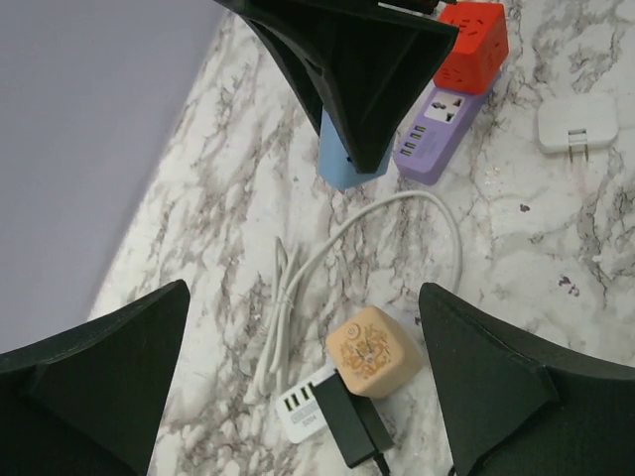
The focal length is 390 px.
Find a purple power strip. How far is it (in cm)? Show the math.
Position in the image: (427, 149)
Opposite edges: (422, 107), (466, 133)
Size in the image = √((466 − 422)² + (133 − 107)²) = 51 px
True size ≈ 5.6 cm
Depth = focal length × true size / size in the image = 390 × 5.6 / 51 = 42.8 cm
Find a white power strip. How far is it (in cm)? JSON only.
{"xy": [299, 411], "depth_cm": 38.6}
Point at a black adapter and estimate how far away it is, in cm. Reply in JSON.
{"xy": [362, 438], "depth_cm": 31.0}
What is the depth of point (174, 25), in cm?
65.3
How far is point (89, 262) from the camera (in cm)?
61.1
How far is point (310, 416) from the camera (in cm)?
38.0
